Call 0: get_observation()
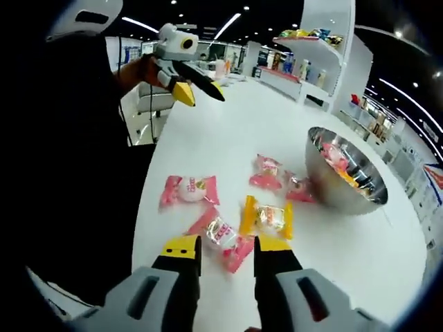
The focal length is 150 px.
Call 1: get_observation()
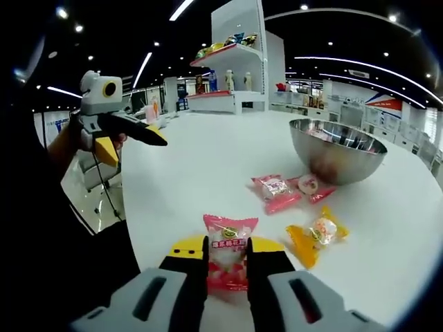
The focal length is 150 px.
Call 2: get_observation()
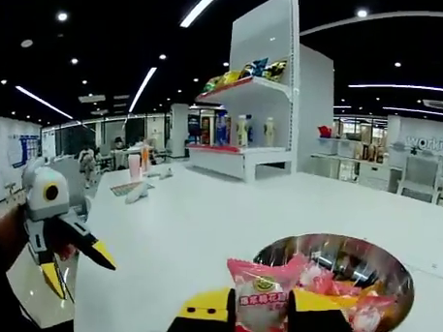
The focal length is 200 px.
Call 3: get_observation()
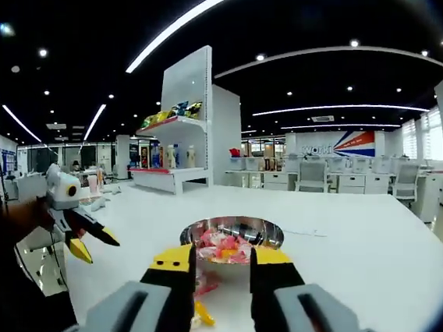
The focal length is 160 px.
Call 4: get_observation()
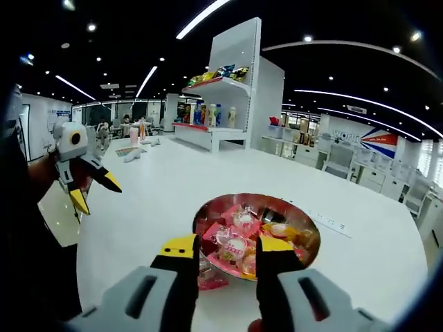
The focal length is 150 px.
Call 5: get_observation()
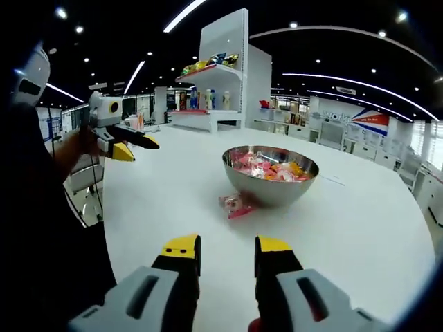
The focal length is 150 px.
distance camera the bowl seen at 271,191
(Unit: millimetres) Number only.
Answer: 216
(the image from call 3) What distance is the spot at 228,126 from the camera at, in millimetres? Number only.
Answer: 3466
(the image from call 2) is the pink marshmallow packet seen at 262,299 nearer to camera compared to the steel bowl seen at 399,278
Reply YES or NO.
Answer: YES
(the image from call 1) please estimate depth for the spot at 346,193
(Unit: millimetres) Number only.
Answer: 188
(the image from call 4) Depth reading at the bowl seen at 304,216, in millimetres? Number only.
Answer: 228
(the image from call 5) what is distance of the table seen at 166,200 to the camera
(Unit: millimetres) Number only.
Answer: 289
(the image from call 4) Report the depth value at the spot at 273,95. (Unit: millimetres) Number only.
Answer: 2976
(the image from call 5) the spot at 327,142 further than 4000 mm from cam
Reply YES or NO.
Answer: NO
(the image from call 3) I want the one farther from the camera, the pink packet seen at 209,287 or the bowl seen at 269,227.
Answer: bowl
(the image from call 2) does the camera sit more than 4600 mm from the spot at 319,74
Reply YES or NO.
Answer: NO
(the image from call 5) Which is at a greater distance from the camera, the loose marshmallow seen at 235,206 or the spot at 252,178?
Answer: loose marshmallow seen at 235,206
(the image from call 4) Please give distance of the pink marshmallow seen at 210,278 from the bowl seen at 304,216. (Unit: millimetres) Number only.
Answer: 191
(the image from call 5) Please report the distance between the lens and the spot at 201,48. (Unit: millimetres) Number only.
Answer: 1344
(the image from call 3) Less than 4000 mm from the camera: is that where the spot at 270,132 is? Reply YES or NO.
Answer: NO
